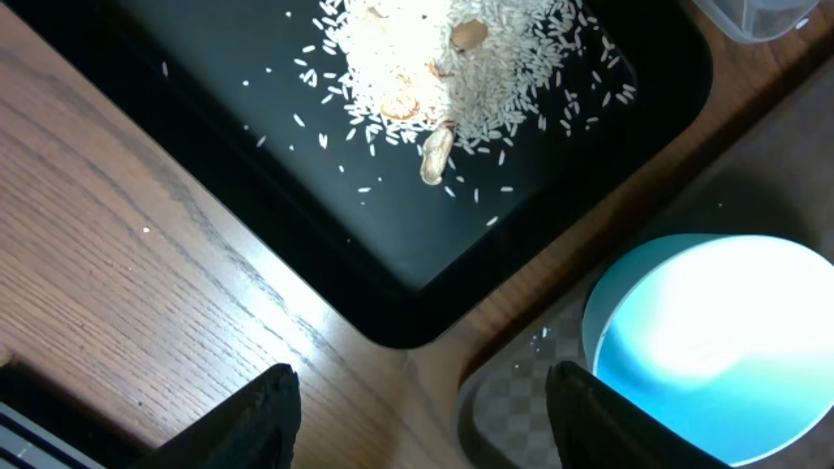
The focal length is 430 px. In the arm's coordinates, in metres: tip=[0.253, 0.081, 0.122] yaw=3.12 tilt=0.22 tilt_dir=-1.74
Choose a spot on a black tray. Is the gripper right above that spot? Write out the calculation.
Black tray: at (400, 255)
Spot straight below the gripper: (410, 239)
Error right in the image ≈ -0.005 m
Error up in the image ≈ -0.009 m
Image right, in the arm's axes = (cos(yaw), sin(yaw)) = (cos(3.12), sin(3.12)) = (-1.000, 0.022)
Image up, in the arm's axes = (-sin(yaw), cos(yaw)) = (-0.022, -1.000)
Move = error right × image right + error up × image up = -0.005 × (-1.000, 0.022) + (-0.009) × (-0.022, -1.000) = (0.005, 0.009) m
Goal = tip + move = (0.253, 0.081) + (0.005, 0.009) = (0.258, 0.090) m
Distance to move = √(0.005² + 0.009²) = 0.010 m
Lined up (within 0.02 m)? 0.010 < 0.02, so yes
